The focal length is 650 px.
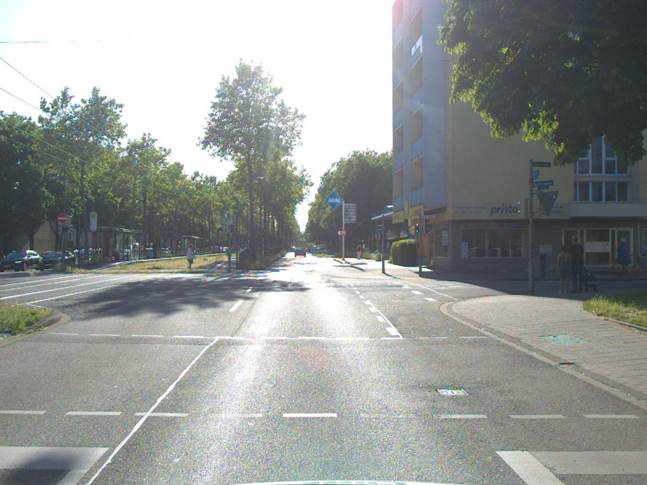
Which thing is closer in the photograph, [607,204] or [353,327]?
[353,327]

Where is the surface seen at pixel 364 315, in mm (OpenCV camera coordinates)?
(902, 1533, 14432)

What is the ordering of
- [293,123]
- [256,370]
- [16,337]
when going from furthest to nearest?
[293,123] → [16,337] → [256,370]

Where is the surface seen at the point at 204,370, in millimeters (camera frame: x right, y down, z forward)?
(-1463, 1493, 8024)

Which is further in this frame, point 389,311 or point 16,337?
point 389,311

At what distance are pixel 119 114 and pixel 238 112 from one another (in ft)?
27.4

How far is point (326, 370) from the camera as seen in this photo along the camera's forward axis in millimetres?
8146

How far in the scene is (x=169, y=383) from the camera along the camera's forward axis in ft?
24.1

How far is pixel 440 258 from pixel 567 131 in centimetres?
2797

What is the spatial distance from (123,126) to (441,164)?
22755 mm

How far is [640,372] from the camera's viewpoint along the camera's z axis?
7895mm

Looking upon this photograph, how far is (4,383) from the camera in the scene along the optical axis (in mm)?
7152

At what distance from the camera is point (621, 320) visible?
11713mm

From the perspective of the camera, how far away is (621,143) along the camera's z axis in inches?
688

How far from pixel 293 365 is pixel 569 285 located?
611 inches

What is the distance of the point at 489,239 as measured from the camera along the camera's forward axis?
47.9 meters

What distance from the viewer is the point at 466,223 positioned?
132ft

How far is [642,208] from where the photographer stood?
38984 mm

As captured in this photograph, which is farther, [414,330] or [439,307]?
[439,307]

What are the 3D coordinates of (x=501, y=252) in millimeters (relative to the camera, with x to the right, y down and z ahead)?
(11114, 594, 40889)

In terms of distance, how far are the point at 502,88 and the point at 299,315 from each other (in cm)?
621

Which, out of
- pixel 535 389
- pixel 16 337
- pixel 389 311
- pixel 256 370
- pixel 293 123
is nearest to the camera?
pixel 535 389

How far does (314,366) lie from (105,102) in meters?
43.4
